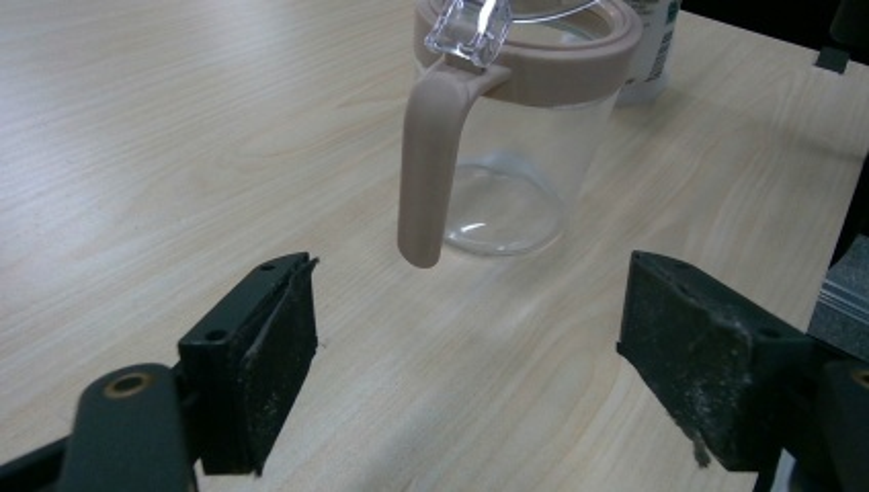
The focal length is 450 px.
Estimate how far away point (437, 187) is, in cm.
13.6
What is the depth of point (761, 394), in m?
0.062
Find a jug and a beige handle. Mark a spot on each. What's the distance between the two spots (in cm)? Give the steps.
Jug: at (505, 117), depth ~ 14.7 cm
Beige handle: at (451, 87), depth ~ 12.1 cm
Gap across the image ~ 1.9 cm
Depth gap = 14.7 - 12.1 = 2.6 cm
Total distance = sqrt(gap across the image**2 + depth gap**2) = sqrt(1.9**2 + 2.6**2) = 3.2 cm
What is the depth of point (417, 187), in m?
0.137
